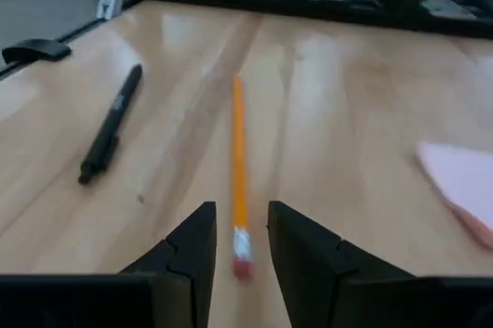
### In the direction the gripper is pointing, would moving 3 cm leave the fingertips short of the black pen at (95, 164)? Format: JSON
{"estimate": true}

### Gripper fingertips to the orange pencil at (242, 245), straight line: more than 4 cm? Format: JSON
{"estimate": false}

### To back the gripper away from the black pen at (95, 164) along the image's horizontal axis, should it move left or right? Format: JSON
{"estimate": "right"}

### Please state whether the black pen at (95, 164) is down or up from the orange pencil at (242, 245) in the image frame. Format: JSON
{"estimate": "up"}

